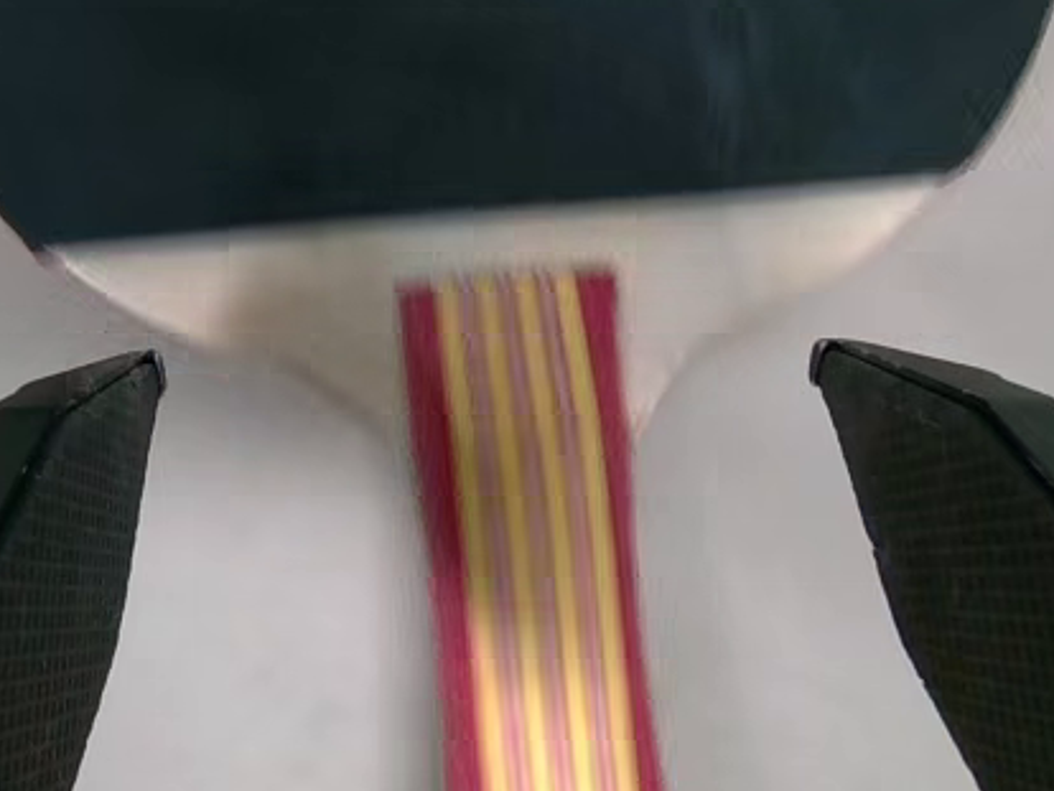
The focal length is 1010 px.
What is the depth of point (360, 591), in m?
0.144
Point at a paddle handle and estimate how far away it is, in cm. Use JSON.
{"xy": [530, 573], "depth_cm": 12.4}
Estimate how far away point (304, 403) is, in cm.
14.3
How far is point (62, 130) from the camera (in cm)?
13.9
